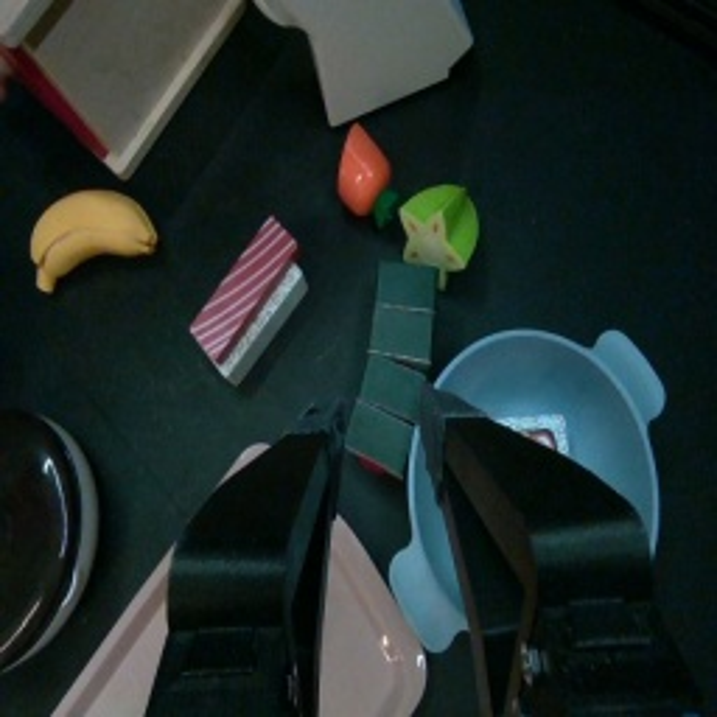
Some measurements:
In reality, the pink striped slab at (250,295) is 27 millimetres wide.
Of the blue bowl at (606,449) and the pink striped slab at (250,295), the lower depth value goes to the blue bowl.
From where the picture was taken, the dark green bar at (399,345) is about 257 millimetres away.
